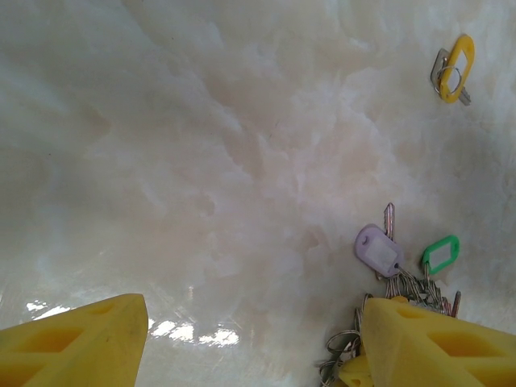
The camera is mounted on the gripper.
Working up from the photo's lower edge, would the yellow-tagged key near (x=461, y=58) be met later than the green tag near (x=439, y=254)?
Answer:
yes
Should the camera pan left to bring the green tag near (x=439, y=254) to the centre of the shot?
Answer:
no
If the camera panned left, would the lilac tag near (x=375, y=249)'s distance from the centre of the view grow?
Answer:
yes
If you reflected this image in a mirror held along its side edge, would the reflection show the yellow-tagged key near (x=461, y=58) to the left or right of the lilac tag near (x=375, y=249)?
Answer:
left
